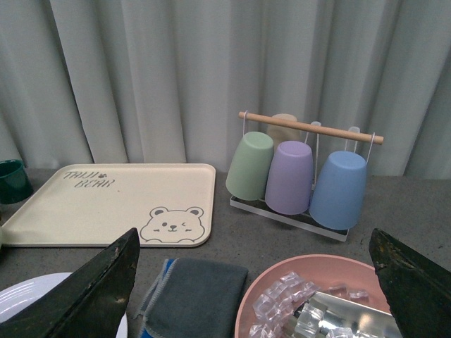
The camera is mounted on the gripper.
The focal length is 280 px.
Question: Horizontal alignment with the plate at (19, 296) requires moving which way, left or right?
Answer: Left.

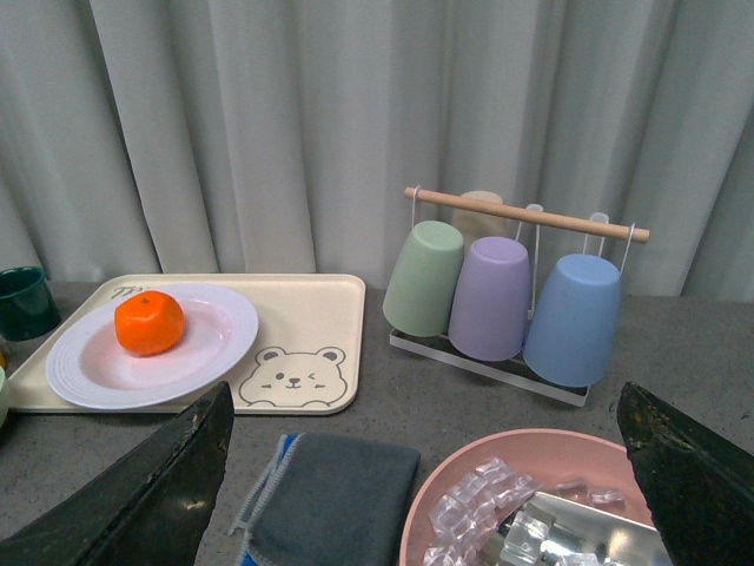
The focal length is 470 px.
Question: Horizontal alignment with the dish rack at (511, 372) requires moving which way, left or right?
Answer: Right.

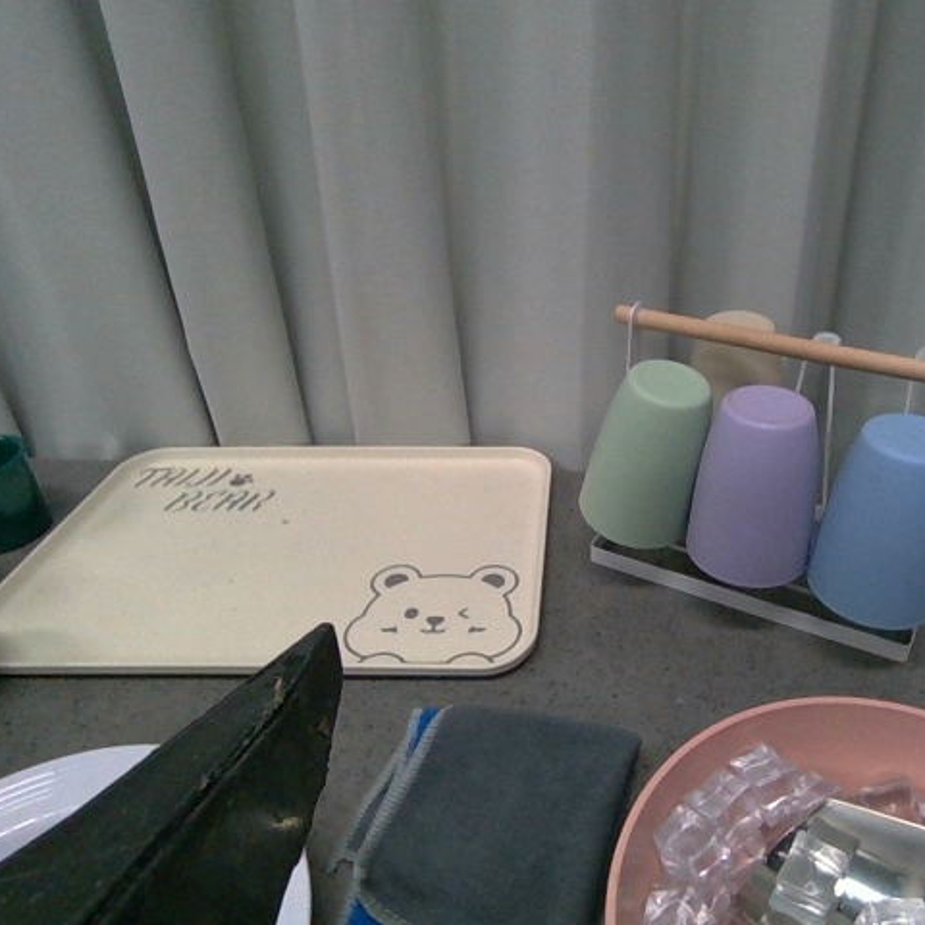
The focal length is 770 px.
Question: Horizontal alignment with the plate at (18, 808) requires moving which way, left or right?
Answer: Left.

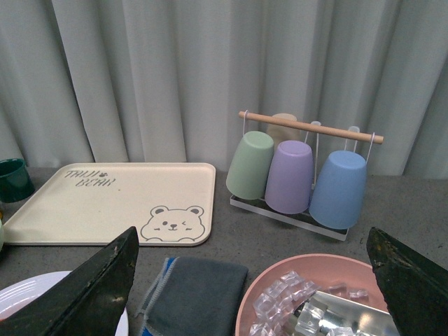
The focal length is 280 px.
Question: Horizontal alignment with the dish rack at (302, 220) requires moving which way, left or right?
Answer: Right.

